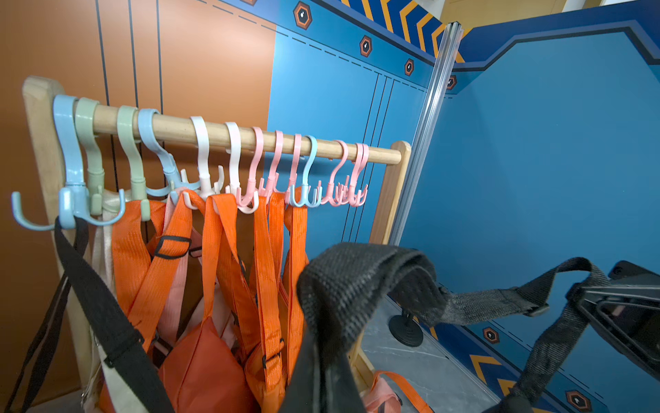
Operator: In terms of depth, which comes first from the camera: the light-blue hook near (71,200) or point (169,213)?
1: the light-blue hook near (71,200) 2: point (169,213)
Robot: 1: the light-blue hook near (71,200)
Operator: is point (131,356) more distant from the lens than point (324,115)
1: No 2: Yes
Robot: 1: No
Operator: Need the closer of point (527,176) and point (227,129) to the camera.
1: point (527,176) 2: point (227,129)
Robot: 2: point (227,129)
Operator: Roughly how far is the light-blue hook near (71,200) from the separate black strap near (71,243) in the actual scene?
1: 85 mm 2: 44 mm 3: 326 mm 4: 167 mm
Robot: 2: 44 mm
